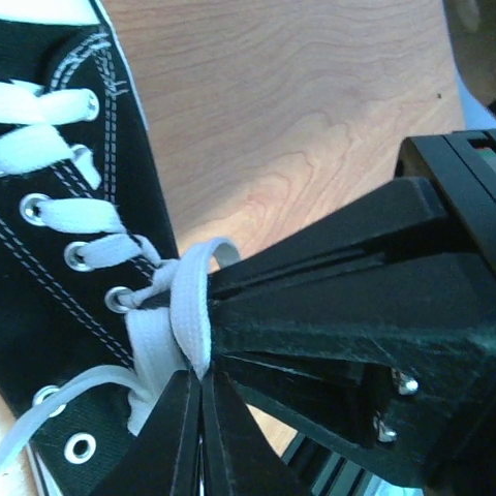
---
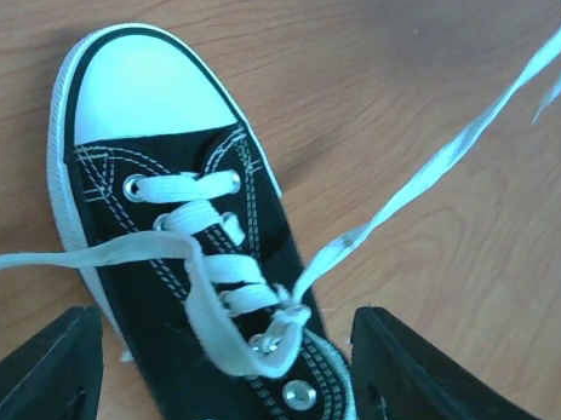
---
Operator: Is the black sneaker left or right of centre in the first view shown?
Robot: left
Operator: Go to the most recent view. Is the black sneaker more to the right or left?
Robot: left
